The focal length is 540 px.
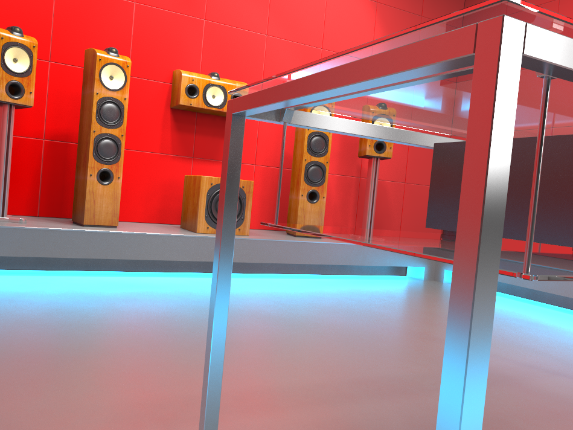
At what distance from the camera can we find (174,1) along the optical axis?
149 inches

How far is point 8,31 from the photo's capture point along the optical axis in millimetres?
2838

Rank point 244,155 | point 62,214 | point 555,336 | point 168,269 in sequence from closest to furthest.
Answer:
point 555,336, point 168,269, point 62,214, point 244,155

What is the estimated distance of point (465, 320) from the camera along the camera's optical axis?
41 cm

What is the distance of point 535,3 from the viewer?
14.3 feet

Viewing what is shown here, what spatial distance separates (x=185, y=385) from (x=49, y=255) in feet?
5.49

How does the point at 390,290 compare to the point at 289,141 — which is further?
the point at 289,141

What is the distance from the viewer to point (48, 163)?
3465mm

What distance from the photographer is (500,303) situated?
3.27 m

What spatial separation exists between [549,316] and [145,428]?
2548 millimetres

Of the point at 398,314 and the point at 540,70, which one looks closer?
the point at 540,70

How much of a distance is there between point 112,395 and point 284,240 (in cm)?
216

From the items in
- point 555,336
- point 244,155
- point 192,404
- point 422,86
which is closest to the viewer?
point 422,86

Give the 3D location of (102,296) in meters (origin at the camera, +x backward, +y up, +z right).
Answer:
(-2.43, -0.37, -0.84)

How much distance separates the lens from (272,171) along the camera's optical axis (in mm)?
4227

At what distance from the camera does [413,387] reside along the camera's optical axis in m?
1.58

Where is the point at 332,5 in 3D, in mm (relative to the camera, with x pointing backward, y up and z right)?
(-4373, 1711, 379)

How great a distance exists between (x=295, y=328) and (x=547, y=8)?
3.59 meters

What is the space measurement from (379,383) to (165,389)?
63 centimetres

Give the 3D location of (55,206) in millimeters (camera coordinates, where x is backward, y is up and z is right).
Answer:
(-3504, 53, -1516)

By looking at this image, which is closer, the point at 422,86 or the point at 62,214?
the point at 422,86

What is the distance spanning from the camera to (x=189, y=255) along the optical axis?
3.14 metres

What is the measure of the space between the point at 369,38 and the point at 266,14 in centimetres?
98
